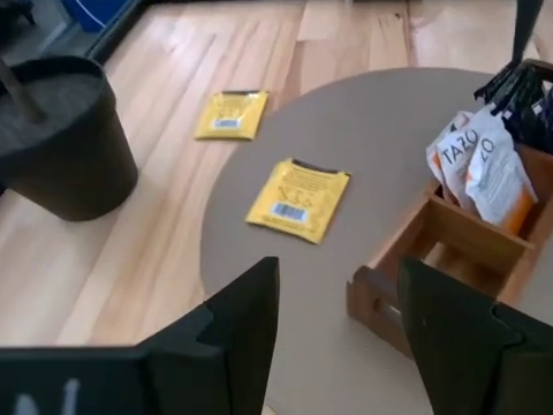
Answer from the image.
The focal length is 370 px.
Q: Please tell me the depth of the spot at pixel (x=171, y=44) as seen from the camera. I need it in millimetres. A rough figure will do. Tell me briefly.
A: 516 millimetres or so.
Q: Find the distance between the spot at pixel (x=492, y=106) and the camera. I need it in millimetres. A rough figure will do. Tell me briefly.
A: It's about 246 millimetres away.
Q: Distance of the spot at pixel (x=357, y=386) from camera < 110 millimetres? (yes/no)
A: No
Q: Tell me: the spot at pixel (x=311, y=367) or the spot at pixel (x=419, y=172), which is nearer the camera? Tell me briefly.
A: The spot at pixel (x=311, y=367) is closest.
Q: How far apart are the spot at pixel (x=81, y=23) and the spot at pixel (x=357, y=386) in real space, point to point? I need it in millimetres. A rough figure will do. Tell me briefly.
A: ~2831 millimetres
Q: Determine the distance from the spot at pixel (x=419, y=172) to the spot at pixel (x=492, y=106). I need it in millimetres. A rough figure will do. Tell me briefly.
A: Estimated: 83 millimetres.
